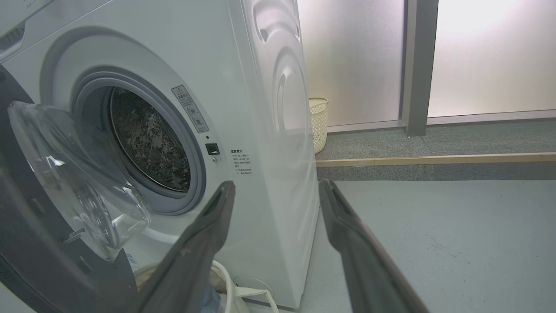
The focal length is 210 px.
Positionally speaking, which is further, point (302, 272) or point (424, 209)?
point (424, 209)

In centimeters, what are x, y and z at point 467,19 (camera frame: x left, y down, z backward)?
(-86.4, -61.1, -91.7)

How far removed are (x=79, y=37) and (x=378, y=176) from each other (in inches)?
43.49

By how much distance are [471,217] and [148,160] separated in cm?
106.3

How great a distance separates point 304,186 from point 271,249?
236 millimetres

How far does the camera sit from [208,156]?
15.90 inches

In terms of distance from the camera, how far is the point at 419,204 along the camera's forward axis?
0.831 meters

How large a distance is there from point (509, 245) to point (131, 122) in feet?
3.673

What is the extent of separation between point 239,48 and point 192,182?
28.7cm

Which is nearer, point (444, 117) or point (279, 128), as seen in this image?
point (279, 128)

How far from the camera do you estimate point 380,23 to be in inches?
40.26

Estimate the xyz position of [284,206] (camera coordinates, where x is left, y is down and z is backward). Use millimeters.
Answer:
(-17, 110, -455)

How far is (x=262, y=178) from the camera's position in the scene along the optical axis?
36.8cm

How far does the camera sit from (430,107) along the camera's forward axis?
3.732ft

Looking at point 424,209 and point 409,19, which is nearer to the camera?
point 424,209

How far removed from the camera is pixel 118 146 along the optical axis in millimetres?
551

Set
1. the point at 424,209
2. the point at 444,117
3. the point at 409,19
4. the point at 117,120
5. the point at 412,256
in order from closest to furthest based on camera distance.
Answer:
the point at 117,120 < the point at 412,256 < the point at 424,209 < the point at 409,19 < the point at 444,117

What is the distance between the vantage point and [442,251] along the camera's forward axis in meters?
0.635

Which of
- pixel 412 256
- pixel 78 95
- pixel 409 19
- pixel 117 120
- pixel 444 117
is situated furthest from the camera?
pixel 444 117

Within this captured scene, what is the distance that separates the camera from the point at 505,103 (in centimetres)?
102.8

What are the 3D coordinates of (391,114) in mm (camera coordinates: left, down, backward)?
(-651, -232, -1204)

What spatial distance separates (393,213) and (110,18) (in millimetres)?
968

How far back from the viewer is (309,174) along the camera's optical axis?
712mm
